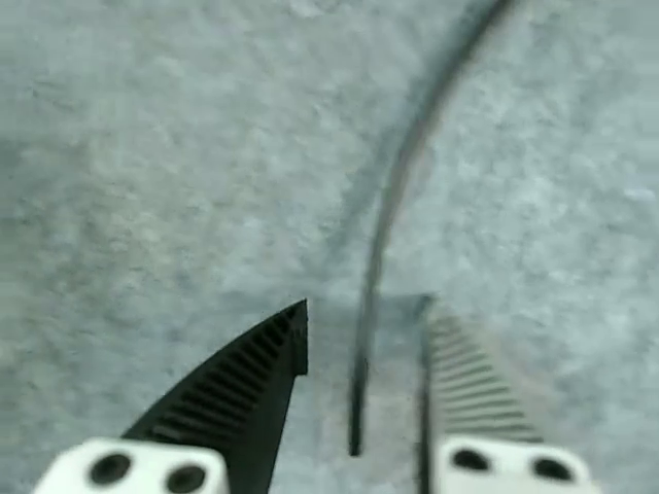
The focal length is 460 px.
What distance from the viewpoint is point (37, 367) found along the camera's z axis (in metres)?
0.136

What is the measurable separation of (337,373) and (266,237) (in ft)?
0.131

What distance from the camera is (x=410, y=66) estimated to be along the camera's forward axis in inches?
3.89

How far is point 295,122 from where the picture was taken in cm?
10.6

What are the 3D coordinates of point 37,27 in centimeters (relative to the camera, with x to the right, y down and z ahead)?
(-6.8, -5.1, 10.8)

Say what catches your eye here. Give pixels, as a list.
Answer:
- black cord (383, 216)

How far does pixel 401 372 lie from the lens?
11.9 centimetres

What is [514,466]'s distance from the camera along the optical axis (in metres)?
0.072

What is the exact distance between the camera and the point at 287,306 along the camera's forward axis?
120 mm

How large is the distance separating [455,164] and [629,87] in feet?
0.120

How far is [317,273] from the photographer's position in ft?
0.379

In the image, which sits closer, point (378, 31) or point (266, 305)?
point (378, 31)

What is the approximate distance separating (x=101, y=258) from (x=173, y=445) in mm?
63

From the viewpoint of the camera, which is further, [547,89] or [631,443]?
[631,443]

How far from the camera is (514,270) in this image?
109mm

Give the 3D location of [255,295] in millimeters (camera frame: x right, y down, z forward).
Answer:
(-19, 13, 120)

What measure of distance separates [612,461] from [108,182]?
146 millimetres
